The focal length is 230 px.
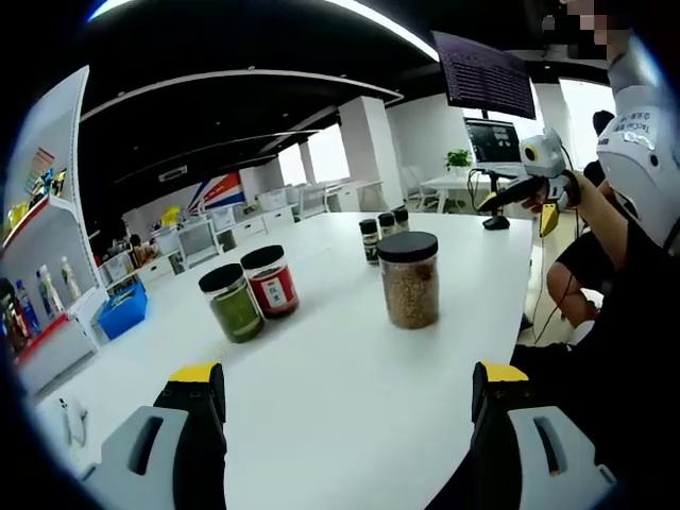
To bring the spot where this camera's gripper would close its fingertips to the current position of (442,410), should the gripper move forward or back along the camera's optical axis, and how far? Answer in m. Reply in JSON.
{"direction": "forward", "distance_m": 0.052}

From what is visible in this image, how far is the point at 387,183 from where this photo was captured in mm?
4319

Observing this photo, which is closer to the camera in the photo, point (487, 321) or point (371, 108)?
point (487, 321)

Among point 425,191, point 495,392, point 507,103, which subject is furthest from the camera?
point 425,191

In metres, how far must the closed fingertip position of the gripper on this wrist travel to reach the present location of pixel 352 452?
0.14

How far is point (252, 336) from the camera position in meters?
0.35

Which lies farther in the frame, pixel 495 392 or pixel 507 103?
pixel 507 103

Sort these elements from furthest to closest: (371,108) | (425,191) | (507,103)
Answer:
(371,108) > (425,191) > (507,103)

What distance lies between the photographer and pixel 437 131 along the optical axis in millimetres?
4054

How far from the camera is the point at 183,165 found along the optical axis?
4.68 metres

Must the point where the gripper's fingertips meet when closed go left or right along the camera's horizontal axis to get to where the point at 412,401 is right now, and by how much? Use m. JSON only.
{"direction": "right", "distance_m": 0.072}

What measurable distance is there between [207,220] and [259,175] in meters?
5.05

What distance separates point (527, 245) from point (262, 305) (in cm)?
63.4

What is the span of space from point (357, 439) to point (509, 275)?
1.282 feet

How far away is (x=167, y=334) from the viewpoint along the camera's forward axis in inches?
15.60

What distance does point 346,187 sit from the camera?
3262mm

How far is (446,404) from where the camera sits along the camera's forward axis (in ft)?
0.60

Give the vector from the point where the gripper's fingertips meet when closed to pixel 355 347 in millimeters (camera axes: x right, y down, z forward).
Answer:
(13, 74, 174)

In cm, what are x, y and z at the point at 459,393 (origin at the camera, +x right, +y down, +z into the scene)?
(12.0, 14.5, 18.8)

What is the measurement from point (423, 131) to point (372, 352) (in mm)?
5250

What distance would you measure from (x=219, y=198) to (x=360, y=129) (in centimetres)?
486.1

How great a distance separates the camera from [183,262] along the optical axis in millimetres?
1875

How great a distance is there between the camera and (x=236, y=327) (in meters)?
0.33

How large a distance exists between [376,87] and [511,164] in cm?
387.1

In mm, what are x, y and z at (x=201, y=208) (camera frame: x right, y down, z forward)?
(-1700, -579, 2163)

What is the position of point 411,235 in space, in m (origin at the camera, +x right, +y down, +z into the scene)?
(0.092, -0.034, 0.314)
